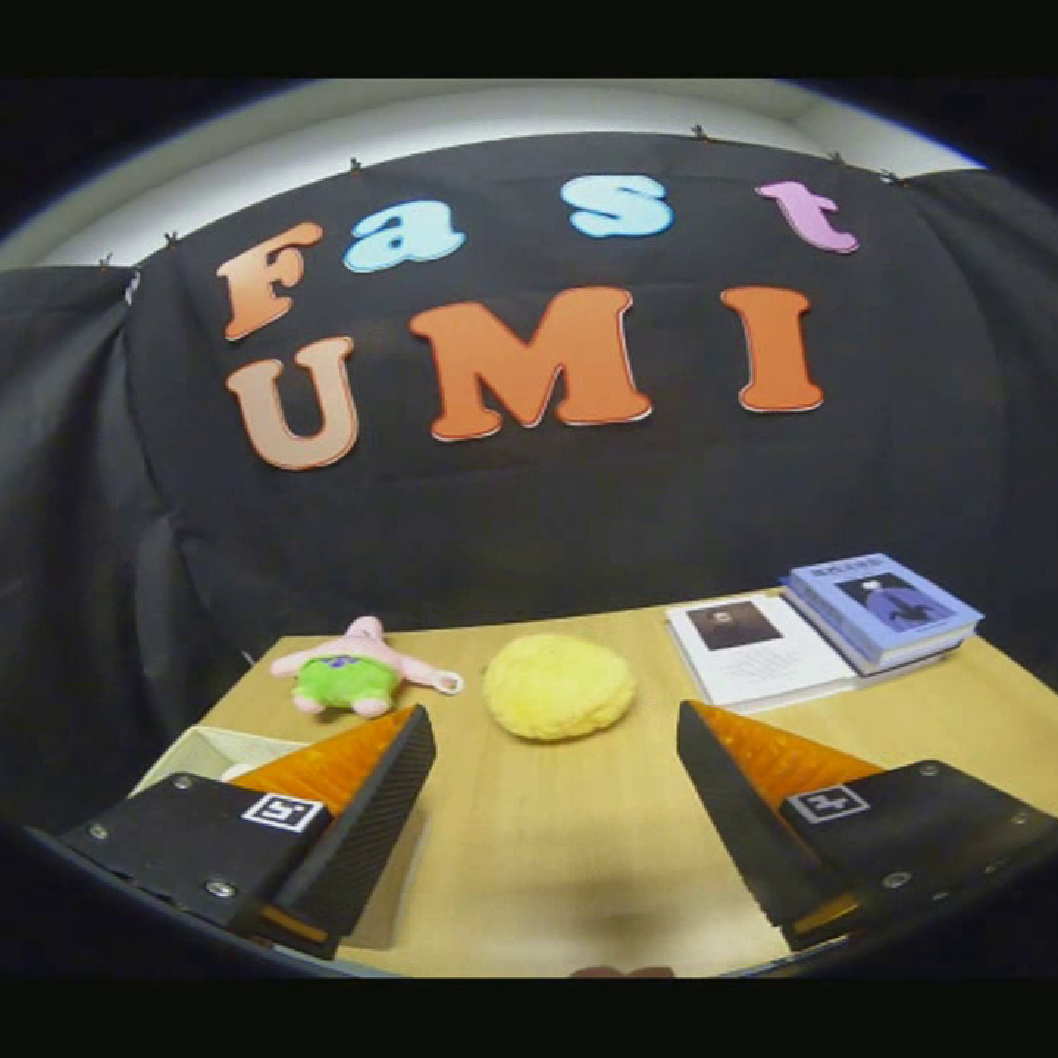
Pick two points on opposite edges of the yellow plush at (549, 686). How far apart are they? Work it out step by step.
Physical size ≈ 15.5 cm
Opposite edges: (484, 686), (634, 686)
Size in the image = 634 - 484 = 150 px
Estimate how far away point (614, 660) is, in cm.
48.5
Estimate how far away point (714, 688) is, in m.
0.506
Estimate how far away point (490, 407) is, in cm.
71.0
